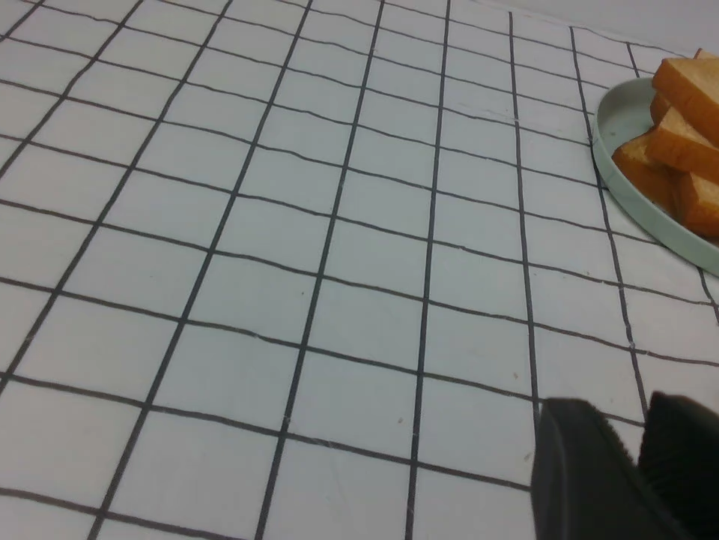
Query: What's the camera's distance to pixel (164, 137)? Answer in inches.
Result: Close to 12.9 inches.
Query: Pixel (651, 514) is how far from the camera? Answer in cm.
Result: Roughly 8.7 centimeters.
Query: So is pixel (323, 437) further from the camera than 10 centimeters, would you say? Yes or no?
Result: Yes
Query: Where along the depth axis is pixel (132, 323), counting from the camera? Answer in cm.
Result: Roughly 25.0 centimeters from the viewpoint.
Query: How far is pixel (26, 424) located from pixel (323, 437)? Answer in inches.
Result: They're about 3.8 inches apart.
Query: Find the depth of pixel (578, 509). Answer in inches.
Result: It's 3.3 inches away.
